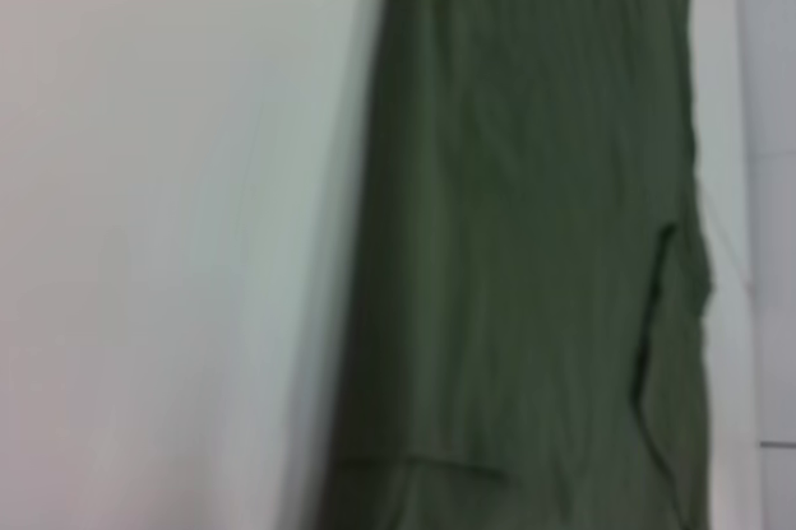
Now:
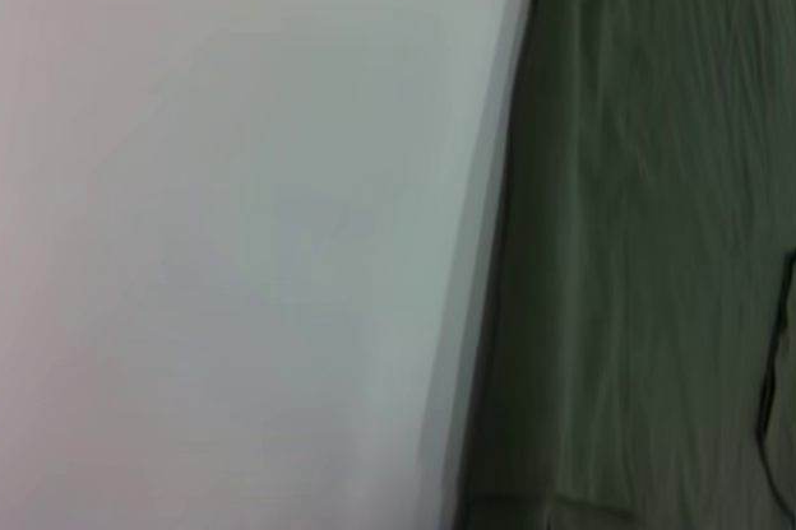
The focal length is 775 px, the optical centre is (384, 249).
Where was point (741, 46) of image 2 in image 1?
[609, 35]
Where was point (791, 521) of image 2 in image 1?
[671, 478]
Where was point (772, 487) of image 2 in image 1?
[650, 446]
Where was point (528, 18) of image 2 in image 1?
[380, 14]
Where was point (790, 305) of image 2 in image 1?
[664, 276]
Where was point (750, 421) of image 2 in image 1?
[625, 385]
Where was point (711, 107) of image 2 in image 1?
[577, 94]
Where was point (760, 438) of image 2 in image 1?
[636, 401]
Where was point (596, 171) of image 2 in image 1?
[455, 157]
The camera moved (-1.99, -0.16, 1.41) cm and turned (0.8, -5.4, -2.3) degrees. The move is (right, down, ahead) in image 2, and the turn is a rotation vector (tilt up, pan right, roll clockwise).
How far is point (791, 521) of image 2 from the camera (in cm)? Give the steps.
Same point in image 1: (671, 478)
Lens distortion: small
Without the rotation = (671, 478) rotated by (-0.8, 5.4, 2.3) degrees = (749, 513)
Disparity in x = 749 − 791 = -42 px
Pixels from centre = 749 − 384 = 365 px
Depth = (focal length × move right − pixels from centre × move ahead) / disparity = (775 × (-1.99) − 365 × 1.41) / (-42) = (-1542.25 − 514.65) / (-42) = -2056.9 / (-42) = 49.0 cm
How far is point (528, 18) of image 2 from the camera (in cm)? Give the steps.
Same point in image 1: (380, 14)
Lens distortion: small
Without the rotation = (380, 14) rotated by (-0.8, 5.4, 2.3) degrees = (462, 26)
Disparity in x = 462 − 528 = -66 px
Pixels from centre = 462 − 384 = 78 px
Depth = (focal length × move right − pixels from centre × move ahead) / disparity = (775 × (-1.99) − 78 × 1.41) / (-66) = (-1542.25 − 109.98) / (-66) = -1652.23 / (-66) = 25.0 cm
